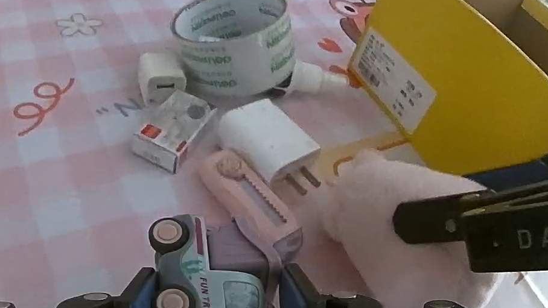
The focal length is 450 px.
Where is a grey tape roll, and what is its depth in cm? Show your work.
Position in the image: (223, 52)
Edges: (180, 53), (291, 33)
Apparent span = √((291 - 180)² + (53 - 33)²) = 113 px
Real span ≈ 7.5 cm
Depth = focal length × real span / apparent span = 450 × 7.5 / 113 = 29.9 cm
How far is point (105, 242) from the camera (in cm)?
22.4
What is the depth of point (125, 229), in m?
0.233
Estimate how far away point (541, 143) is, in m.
0.231
